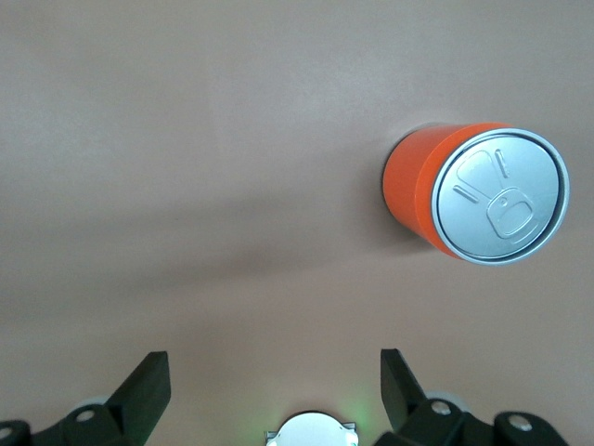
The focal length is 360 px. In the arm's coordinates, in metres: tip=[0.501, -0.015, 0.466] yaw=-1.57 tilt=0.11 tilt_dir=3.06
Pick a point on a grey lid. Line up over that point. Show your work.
Grey lid: at (499, 199)
Spot straight below the gripper: (292, 199)
Offset right in the picture ≈ 0.251 m
Offset up in the picture ≈ 0.028 m
Picture right, in the arm's axes = (cos(yaw), sin(yaw)) = (cos(-1.57), sin(-1.57)) = (0.001, -1.000)
Picture up, in the arm's axes = (-sin(yaw), cos(yaw)) = (1.000, 0.001)
Move = offset right * picture right + offset up * picture up = 0.251 * (0.001, -1.000) + 0.028 * (1.000, 0.001) = (0.028, -0.251) m
Target = tip + move = (0.501, -0.015) + (0.028, -0.251) = (0.529, -0.266) m
Distance to move = sqrt(0.028^2 + (-0.251)^2) = 0.253 m
Lined up before moving (within 0.02 m)? 0.253 >= 0.02, so no
